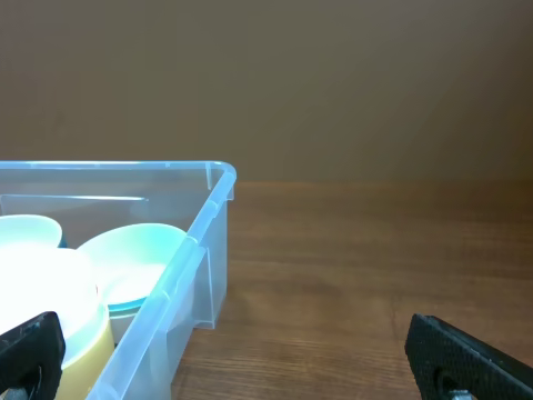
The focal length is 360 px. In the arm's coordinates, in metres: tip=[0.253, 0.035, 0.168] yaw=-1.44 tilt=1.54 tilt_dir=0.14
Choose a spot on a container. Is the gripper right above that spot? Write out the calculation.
Container: pixel (98, 196)
Where the gripper would land: below the image
Offset right in the image ≈ -0.167 m
Offset up in the image ≈ 0.277 m
Image right, in the arm's axes = (cos(yaw), sin(yaw)) = (cos(-1.44), sin(-1.44)) = (0.130, -0.991)
Image up, in the arm's axes = (-sin(yaw), cos(yaw)) = (0.991, 0.130)
Move = offset right * image right + offset up * image up = -0.167 * (0.130, -0.991) + 0.277 * (0.991, 0.130) = (0.253, 0.202) m
New position = tip + move = (0.253, 0.035) + (0.253, 0.202) = (0.506, 0.237) m
Length of the move = sqrt(0.253^2 + 0.202^2) = 0.324 m
Lined up (within 0.02 m)? 0.324 >= 0.02, so no
